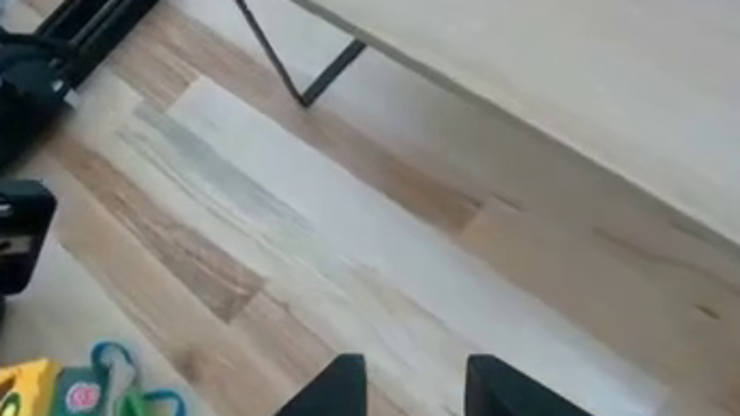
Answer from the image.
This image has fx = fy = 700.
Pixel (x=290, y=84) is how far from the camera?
50.0 centimeters.
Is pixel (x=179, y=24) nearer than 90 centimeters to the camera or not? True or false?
True.
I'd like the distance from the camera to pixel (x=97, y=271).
50.6 centimeters.
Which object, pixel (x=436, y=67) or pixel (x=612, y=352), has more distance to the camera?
Pixel (x=612, y=352).
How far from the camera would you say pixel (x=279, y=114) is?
52.1 centimeters.
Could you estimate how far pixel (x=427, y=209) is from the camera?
44.5 centimeters.
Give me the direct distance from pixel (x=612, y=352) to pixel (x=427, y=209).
14.2 centimeters.
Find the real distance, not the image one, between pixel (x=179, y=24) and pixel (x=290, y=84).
16.7 centimeters.
